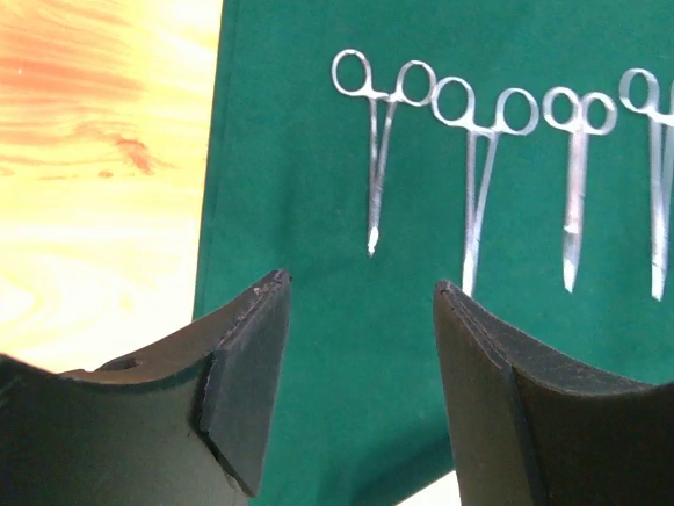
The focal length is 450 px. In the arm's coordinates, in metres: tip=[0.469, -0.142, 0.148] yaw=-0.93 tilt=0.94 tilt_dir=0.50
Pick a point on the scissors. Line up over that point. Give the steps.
Scissors: pixel (379, 154)
Going straight down, the gripper lands at: (322, 272)
Gap right in the image ~ 0.033 m
Gap up in the image ~ 0.074 m
Image right, in the arm's axes = (cos(yaw), sin(yaw)) = (cos(-0.93), sin(-0.93)) = (0.598, -0.802)
Image up, in the arm's axes = (-sin(yaw), cos(yaw)) = (0.802, 0.598)
Move = gap right * image right + gap up * image up = 0.033 * (0.598, -0.802) + 0.074 * (0.802, 0.598) = (0.079, 0.018) m
Goal = tip + move = (0.469, -0.142) + (0.079, 0.018) = (0.548, -0.124) m
Length of the move = sqrt(0.079**2 + 0.018**2) = 0.081 m
Lined up to begin with (within 0.02 m)? 0.081 >= 0.02, so no
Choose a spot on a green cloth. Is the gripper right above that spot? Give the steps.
Green cloth: pixel (534, 19)
Going straight down, the gripper lands at: (322, 272)
Gap right in the image ~ 0.136 m
Gap up in the image ~ 0.172 m
Image right, in the arm's axes = (cos(yaw), sin(yaw)) = (cos(-0.93), sin(-0.93)) = (0.598, -0.802)
Image up, in the arm's axes = (-sin(yaw), cos(yaw)) = (0.802, 0.598)
Move = gap right * image right + gap up * image up = 0.136 * (0.598, -0.802) + 0.172 * (0.802, 0.598) = (0.219, -0.006) m
Goal = tip + move = (0.469, -0.142) + (0.219, -0.006) = (0.688, -0.148) m
Length of the move = sqrt(0.219**2 + (-0.006)**2) = 0.219 m
Lined up (within 0.02 m)? 0.219 >= 0.02, so no
